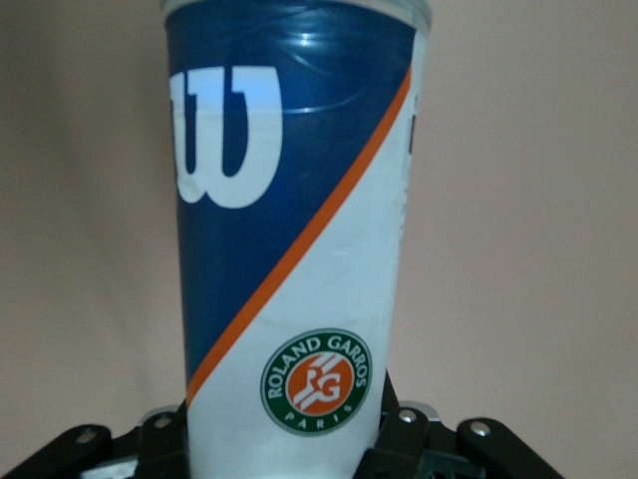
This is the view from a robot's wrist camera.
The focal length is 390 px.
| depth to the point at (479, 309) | 0.278 meters |
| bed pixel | no bed in this image |
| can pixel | (299, 249) |
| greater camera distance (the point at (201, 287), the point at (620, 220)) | the point at (620, 220) |
